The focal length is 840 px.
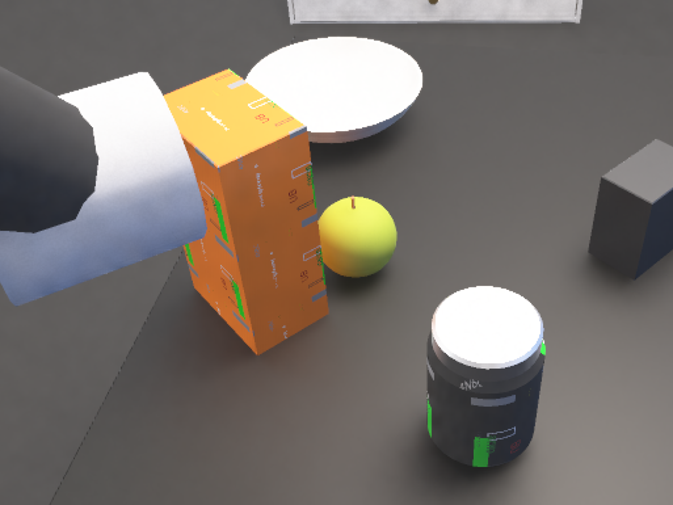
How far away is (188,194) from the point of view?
32.2cm

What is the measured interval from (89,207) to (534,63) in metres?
0.64

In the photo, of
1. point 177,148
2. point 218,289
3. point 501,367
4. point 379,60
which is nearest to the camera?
point 177,148

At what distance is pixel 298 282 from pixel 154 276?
101.9cm

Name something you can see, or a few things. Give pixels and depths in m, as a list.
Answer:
- box (252,210): 0.515 m
- bowl (340,85): 0.837 m
- jar (484,375): 0.451 m

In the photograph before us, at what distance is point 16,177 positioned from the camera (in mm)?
277

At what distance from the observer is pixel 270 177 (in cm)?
51.0

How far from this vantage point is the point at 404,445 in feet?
1.73

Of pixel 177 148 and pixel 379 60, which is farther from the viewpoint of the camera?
pixel 379 60

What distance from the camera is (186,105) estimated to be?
0.53 m

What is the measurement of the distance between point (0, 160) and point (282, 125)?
0.832 feet

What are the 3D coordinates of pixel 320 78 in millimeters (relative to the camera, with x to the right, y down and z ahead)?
(-15, -174, 840)

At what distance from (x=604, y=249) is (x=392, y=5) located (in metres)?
1.65

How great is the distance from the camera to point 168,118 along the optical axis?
31.7 centimetres

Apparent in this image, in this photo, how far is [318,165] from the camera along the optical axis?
29.58 inches

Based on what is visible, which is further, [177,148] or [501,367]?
[501,367]

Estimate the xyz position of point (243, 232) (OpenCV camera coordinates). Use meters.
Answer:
(-0.057, -0.012, 0.520)

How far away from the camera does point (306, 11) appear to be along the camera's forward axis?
2.19 m
